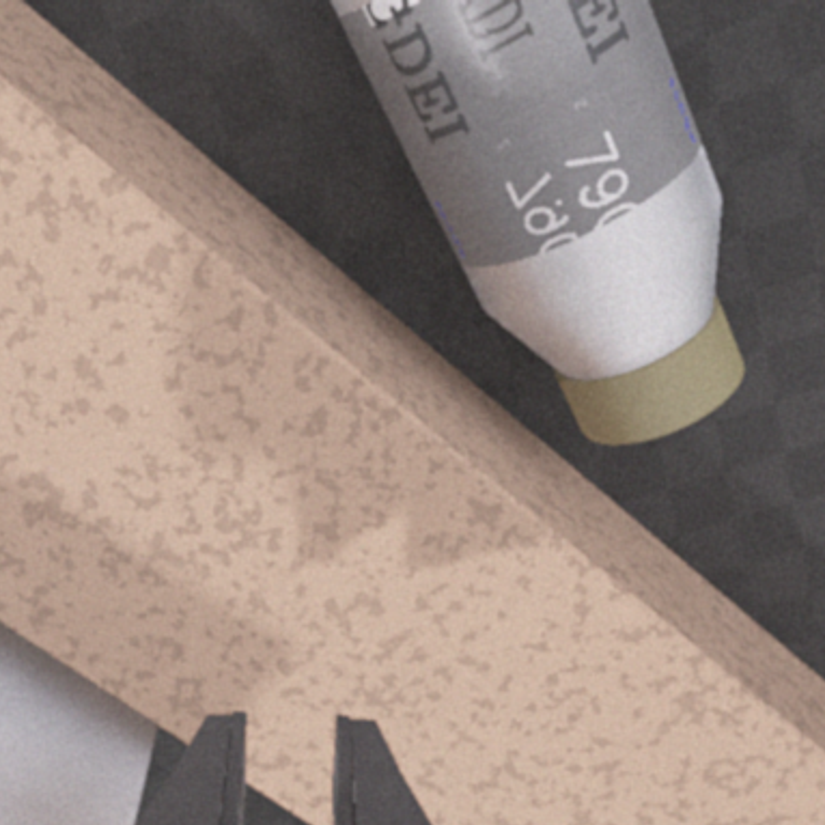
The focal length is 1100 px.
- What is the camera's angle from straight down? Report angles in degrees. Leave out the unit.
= 23
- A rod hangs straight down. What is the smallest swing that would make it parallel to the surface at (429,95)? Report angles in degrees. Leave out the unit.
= 48
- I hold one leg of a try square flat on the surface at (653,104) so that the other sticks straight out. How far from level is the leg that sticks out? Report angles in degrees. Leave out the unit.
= 47
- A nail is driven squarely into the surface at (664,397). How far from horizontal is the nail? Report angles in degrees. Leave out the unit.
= 88
